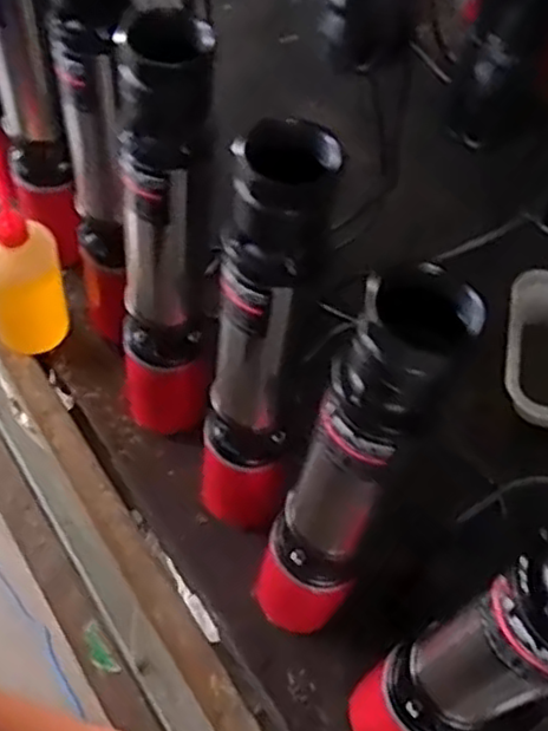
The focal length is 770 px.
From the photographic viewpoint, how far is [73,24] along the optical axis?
1.767ft

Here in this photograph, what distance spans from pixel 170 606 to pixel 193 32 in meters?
0.494

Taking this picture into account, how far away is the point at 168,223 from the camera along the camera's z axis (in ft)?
1.779

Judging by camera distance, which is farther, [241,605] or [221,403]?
[241,605]

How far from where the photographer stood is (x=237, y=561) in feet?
2.408

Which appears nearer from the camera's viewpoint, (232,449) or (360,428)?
(360,428)

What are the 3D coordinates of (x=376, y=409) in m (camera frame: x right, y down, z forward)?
(0.053, 0.023, 0.401)

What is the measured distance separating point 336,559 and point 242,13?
90.0cm

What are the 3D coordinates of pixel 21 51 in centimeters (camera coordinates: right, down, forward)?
(-21.6, -27.0, 65.7)

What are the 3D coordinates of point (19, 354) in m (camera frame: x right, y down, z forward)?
(-0.274, -0.011, 0.825)

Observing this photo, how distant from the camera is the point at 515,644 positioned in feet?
1.215

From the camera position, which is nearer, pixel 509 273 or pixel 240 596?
pixel 240 596

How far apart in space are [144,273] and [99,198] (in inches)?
4.91

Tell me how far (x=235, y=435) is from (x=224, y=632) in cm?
20.4

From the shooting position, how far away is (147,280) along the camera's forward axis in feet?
2.005

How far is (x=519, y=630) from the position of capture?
1.209 ft

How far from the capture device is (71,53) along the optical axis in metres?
0.549

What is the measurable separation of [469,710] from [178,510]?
34.1 cm

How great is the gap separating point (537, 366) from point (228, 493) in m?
0.398

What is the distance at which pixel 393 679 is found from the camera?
21.82 inches

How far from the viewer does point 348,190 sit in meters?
1.063

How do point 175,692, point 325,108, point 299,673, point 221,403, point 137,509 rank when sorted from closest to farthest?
point 221,403 → point 299,673 → point 137,509 → point 325,108 → point 175,692

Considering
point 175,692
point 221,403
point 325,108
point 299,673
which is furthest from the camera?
point 175,692
